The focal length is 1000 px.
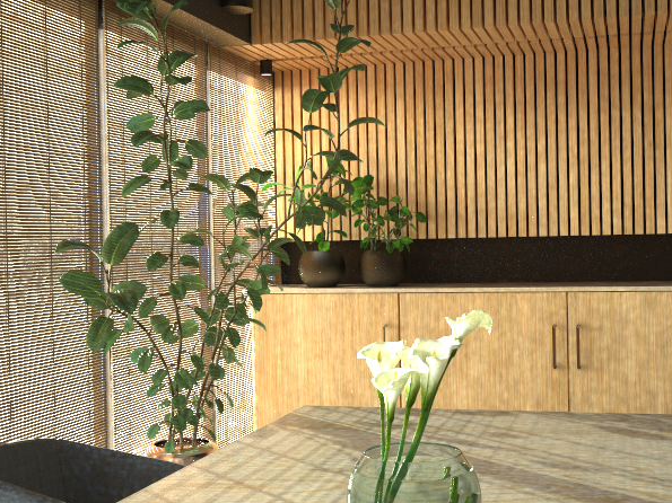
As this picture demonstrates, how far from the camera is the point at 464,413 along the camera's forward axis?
4.01 m

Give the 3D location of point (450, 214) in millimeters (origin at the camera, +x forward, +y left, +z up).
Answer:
(7982, -912, 293)

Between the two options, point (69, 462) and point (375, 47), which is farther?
point (375, 47)

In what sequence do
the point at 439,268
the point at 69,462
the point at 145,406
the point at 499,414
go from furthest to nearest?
1. the point at 439,268
2. the point at 145,406
3. the point at 499,414
4. the point at 69,462

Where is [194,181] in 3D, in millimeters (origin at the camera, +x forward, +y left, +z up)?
(6857, 962, 481)

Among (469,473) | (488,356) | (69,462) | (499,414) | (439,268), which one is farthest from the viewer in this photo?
(439,268)

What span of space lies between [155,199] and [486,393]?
281 cm

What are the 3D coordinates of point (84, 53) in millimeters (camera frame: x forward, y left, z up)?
(5501, 1375, 1083)

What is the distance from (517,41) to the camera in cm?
725

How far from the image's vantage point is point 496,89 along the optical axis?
25.8ft

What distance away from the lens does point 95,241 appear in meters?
5.58

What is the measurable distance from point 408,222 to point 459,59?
1390 millimetres

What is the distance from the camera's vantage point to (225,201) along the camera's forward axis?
24.2ft

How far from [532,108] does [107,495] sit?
515cm

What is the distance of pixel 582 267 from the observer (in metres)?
7.89

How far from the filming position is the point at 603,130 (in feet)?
25.0

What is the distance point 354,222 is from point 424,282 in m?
0.76

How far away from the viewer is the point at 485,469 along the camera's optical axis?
302 centimetres

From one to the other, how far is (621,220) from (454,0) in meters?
2.28

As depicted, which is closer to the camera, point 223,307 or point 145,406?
point 223,307

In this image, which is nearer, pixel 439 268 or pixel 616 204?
pixel 616 204

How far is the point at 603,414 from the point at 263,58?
468 cm

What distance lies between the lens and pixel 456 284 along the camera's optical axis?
25.8 ft
